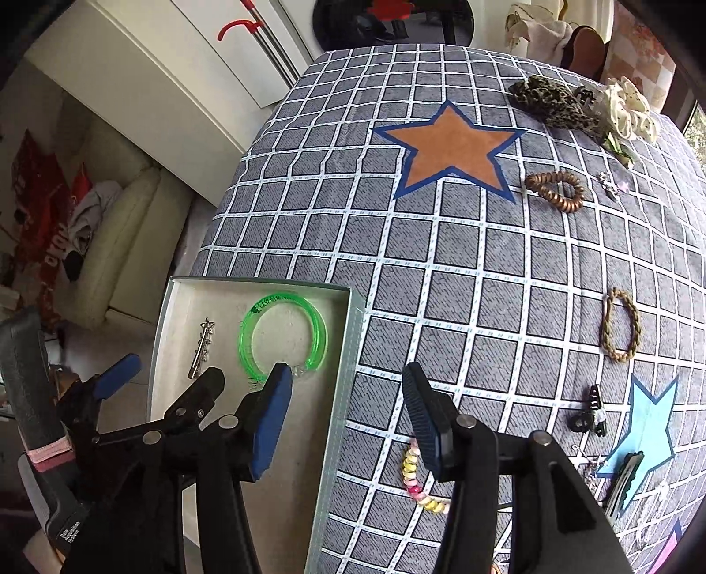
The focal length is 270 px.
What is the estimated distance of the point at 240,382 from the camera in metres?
0.225

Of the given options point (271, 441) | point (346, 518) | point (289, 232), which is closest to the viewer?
point (271, 441)

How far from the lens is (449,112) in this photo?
23.5cm

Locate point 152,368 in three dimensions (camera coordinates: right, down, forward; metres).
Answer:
(-0.209, 0.073, 0.233)

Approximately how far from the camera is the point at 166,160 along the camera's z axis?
0.639 meters

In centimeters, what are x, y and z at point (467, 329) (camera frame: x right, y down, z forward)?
(8.7, 2.0, 18.2)

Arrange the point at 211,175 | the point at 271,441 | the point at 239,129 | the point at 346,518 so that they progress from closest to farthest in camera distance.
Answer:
the point at 271,441 < the point at 346,518 < the point at 239,129 < the point at 211,175

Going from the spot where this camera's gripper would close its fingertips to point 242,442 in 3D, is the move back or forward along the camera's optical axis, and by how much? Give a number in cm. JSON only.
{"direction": "back", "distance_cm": 5.9}

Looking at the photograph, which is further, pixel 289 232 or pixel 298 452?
pixel 289 232

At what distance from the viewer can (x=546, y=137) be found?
18.9 cm

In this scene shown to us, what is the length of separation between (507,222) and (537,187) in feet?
0.145

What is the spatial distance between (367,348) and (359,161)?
0.180 meters

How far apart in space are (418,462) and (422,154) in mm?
267

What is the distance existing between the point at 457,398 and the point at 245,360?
169mm

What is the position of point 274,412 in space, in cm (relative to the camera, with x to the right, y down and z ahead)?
(-2.6, 4.1, 9.1)

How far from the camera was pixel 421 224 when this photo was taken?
0.214 metres

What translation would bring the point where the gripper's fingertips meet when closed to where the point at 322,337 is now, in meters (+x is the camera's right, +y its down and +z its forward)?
(-0.019, -0.009, 0.073)

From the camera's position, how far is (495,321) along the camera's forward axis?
17.6 cm

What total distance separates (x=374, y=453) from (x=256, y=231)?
24.1 centimetres

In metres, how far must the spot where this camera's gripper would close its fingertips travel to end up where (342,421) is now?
0.071

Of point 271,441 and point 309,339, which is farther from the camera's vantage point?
point 309,339

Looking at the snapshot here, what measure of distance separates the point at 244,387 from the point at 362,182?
0.721 feet

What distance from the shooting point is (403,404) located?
18.3 centimetres

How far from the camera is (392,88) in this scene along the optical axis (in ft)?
0.889

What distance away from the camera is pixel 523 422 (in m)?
0.150

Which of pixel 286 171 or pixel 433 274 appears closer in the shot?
pixel 433 274

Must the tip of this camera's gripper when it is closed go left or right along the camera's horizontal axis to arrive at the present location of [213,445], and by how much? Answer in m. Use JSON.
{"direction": "left", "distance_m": 0.040}
